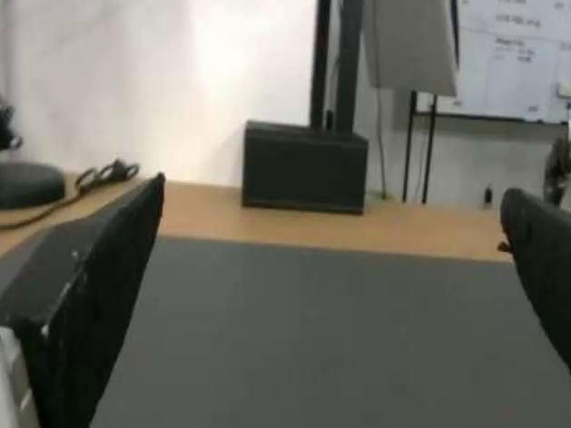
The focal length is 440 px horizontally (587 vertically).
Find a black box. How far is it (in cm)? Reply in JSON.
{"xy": [299, 168], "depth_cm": 71.7}
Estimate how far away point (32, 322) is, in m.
0.078
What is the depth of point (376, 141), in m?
3.094
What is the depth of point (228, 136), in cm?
82.9
